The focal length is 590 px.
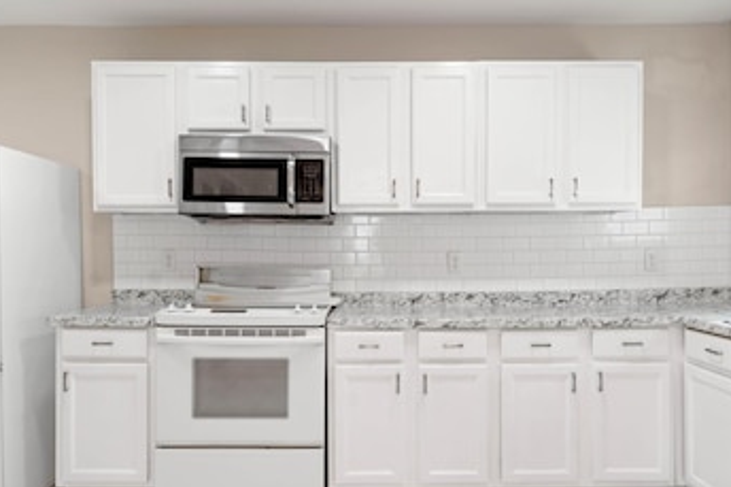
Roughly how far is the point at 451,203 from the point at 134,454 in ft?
6.61

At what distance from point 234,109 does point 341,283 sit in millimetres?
1131

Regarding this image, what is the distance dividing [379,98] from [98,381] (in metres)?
1.99

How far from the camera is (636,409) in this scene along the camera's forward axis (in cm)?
280

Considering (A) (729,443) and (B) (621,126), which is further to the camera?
(B) (621,126)

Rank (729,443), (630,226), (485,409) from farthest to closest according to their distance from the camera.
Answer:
1. (630,226)
2. (485,409)
3. (729,443)

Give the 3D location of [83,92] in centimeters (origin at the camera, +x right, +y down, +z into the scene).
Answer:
(-165, -89, 350)

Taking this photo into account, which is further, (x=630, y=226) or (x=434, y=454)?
(x=630, y=226)

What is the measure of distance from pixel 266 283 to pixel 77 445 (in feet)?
4.02

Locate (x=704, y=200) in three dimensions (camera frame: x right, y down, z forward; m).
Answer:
(2.02, -0.25, 3.46)

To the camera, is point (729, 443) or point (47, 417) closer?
point (729, 443)

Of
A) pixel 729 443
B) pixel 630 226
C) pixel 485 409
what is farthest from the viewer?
pixel 630 226

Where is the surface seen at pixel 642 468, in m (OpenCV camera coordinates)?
(1.34, 1.08, 2.79)

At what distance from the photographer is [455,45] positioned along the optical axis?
345 cm

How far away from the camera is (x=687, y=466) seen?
8.94 ft

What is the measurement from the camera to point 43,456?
9.93ft

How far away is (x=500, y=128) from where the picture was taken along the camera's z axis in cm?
312

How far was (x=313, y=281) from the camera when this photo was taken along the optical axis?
11.1ft

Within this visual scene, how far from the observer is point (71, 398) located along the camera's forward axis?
287 cm

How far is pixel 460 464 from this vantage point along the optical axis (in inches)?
110

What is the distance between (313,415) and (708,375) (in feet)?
5.88

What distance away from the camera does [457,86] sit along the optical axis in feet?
10.2

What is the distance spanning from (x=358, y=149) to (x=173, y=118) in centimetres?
99
